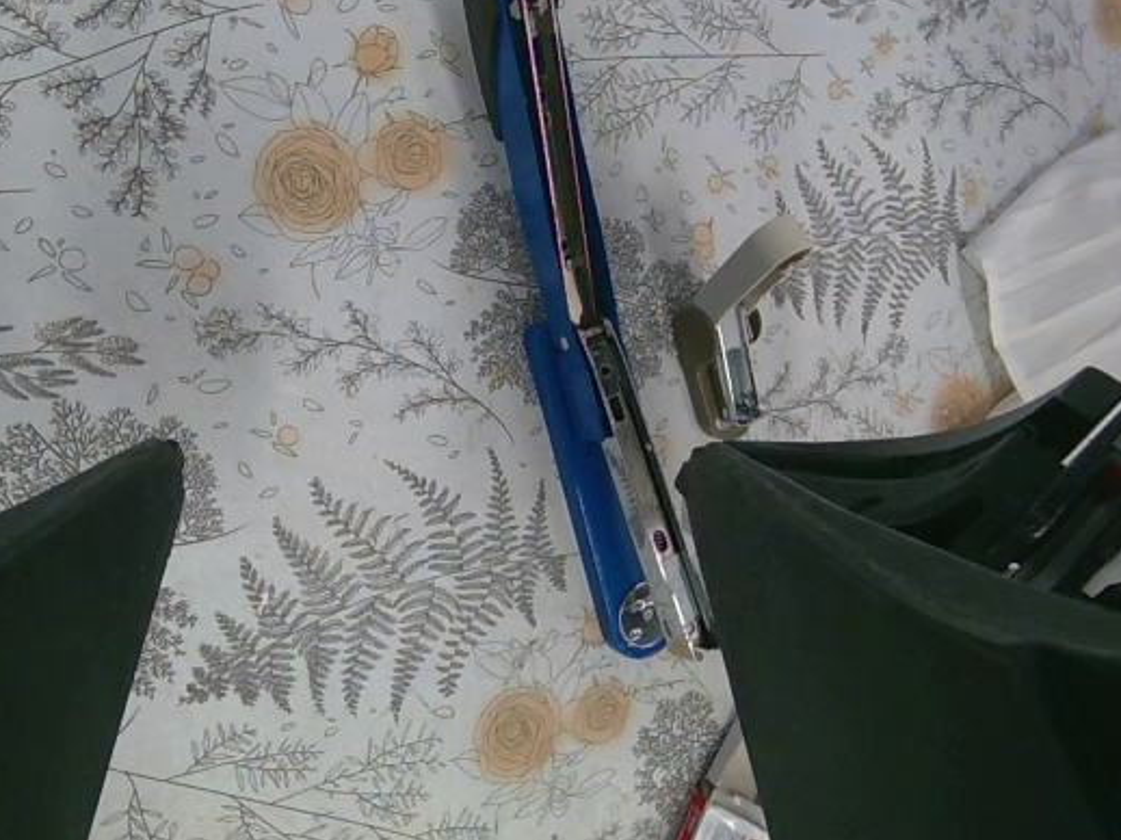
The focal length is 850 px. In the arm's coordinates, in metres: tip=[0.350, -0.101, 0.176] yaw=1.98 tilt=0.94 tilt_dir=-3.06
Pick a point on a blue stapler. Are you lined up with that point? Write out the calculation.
Blue stapler: pixel (641, 570)
Where the gripper would land if it went straight down: (250, 397)
Error right in the picture ≈ 0.158 m
Error up in the picture ≈ -0.074 m
Picture right, in the arm's axes = (cos(yaw), sin(yaw)) = (cos(1.98), sin(1.98)) = (-0.398, 0.917)
Picture up, in the arm's axes = (-sin(yaw), cos(yaw)) = (-0.917, -0.398)
Move = error right * picture right + error up * picture up = 0.158 * (-0.398, 0.917) + (-0.074) * (-0.917, -0.398) = (0.005, 0.174) m
New position = tip + move = (0.350, -0.101) + (0.005, 0.174) = (0.355, 0.073) m
Distance to move = sqrt(0.005^2 + 0.174^2) = 0.174 m
Lined up (within 0.02 m)? 0.174 >= 0.02, so no
